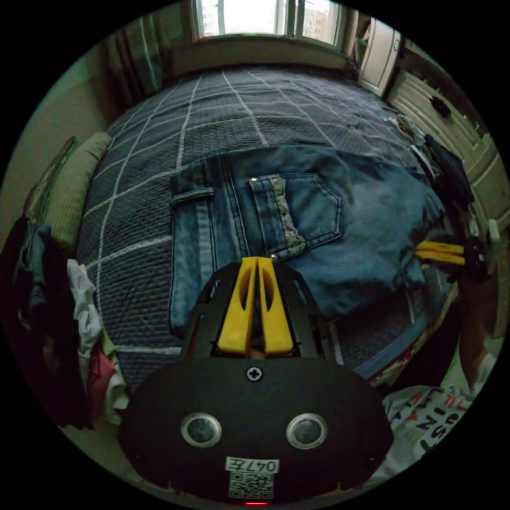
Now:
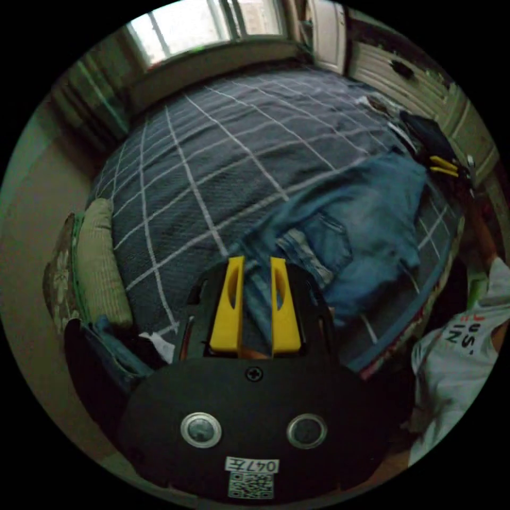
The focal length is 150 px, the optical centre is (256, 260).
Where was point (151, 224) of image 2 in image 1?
[130, 160]
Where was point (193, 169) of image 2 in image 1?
[191, 120]
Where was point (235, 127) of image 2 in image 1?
[249, 98]
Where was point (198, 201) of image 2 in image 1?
[180, 143]
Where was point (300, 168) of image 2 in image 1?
[299, 138]
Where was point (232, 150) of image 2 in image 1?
[236, 111]
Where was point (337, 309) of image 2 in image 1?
hidden
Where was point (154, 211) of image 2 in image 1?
[140, 149]
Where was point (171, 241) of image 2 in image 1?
[137, 175]
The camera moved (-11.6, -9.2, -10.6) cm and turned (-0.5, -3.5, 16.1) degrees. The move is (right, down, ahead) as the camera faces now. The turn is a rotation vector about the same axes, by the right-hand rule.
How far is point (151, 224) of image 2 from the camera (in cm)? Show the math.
In image 1: (130, 160)
Lens distortion: too large to triangulate
Depth ≈ 48.0 cm
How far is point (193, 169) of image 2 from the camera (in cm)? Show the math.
In image 1: (191, 120)
Lens distortion: too large to triangulate
Depth ≈ 52.4 cm
